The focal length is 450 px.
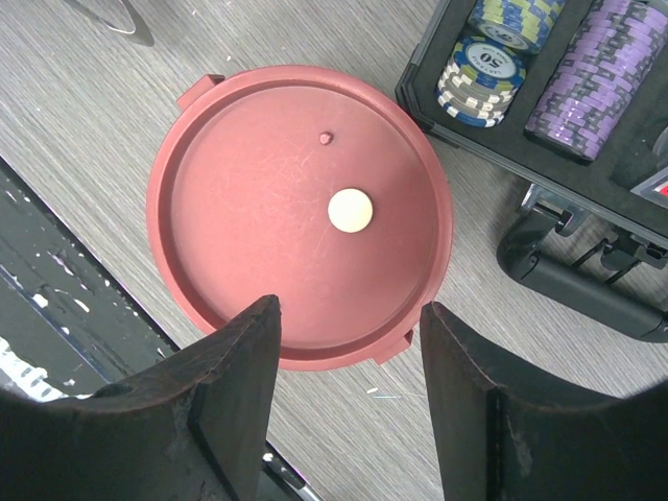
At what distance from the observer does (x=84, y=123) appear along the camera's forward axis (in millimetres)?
320

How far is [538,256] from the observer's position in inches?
10.68

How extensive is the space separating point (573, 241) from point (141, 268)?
0.304 m

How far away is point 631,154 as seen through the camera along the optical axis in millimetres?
235

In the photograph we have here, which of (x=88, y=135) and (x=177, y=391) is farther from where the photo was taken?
(x=88, y=135)

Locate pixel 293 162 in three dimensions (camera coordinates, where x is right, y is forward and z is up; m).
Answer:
(-0.018, 0.213, 0.041)

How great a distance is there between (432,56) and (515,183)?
0.339 feet

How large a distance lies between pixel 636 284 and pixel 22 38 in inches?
17.38

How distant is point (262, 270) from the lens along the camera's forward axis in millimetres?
229

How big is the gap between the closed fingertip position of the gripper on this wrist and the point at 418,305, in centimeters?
7.3

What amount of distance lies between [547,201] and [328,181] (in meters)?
0.126

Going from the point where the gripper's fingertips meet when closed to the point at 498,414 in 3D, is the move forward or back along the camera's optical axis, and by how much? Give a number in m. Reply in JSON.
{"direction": "back", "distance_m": 0.083}

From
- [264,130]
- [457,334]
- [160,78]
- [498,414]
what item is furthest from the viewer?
[160,78]

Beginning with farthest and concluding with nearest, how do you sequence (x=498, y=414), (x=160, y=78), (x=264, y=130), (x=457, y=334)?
(x=160, y=78)
(x=264, y=130)
(x=457, y=334)
(x=498, y=414)

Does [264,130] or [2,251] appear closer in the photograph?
[264,130]

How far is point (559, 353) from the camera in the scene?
31.0 cm

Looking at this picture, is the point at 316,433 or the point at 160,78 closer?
the point at 160,78

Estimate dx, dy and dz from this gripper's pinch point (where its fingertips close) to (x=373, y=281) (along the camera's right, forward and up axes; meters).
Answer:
(0.014, 0.072, 0.005)

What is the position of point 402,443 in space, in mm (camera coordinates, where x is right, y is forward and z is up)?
(53, 345, -149)

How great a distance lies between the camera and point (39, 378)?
0.373 metres

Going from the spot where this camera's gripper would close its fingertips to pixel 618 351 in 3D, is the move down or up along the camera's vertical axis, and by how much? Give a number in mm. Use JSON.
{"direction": "down", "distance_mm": 51}

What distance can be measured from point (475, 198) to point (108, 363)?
0.306 metres

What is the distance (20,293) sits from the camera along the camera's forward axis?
0.356m

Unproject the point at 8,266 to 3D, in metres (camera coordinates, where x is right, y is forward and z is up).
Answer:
(-0.246, 0.353, -0.012)

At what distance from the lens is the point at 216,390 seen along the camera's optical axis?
8.3 cm

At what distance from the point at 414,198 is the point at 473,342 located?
0.116m

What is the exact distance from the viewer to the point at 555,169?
9.19 inches
